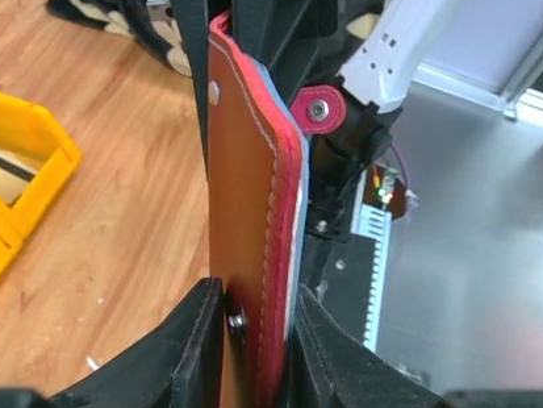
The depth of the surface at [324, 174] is 67.4 centimetres.
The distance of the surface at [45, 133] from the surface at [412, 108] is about 52.3 centimetres.
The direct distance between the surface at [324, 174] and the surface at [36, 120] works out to 32.3 centimetres.
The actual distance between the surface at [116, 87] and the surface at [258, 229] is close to 66.6 centimetres.
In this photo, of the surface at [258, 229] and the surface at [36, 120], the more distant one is the surface at [36, 120].
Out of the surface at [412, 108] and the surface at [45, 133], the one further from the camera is the surface at [412, 108].
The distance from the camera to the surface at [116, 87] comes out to 72.8 centimetres.
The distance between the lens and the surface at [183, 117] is 72.4 centimetres.
